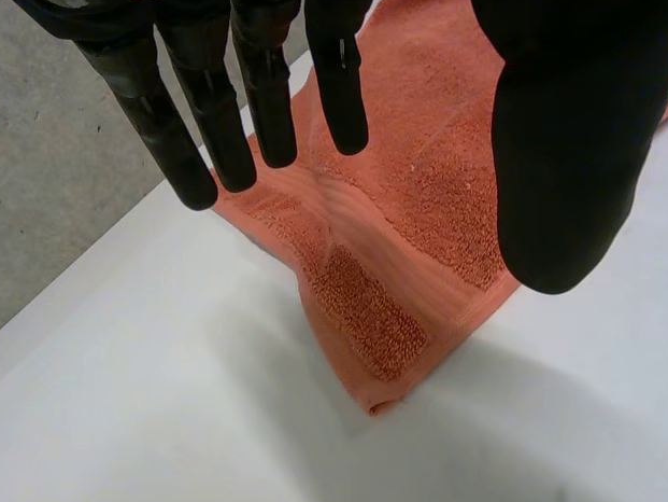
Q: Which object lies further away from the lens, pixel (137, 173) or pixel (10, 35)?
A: Pixel (137, 173).
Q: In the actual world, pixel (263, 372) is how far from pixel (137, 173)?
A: 39.3 cm.
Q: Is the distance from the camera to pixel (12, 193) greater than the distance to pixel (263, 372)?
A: Yes.
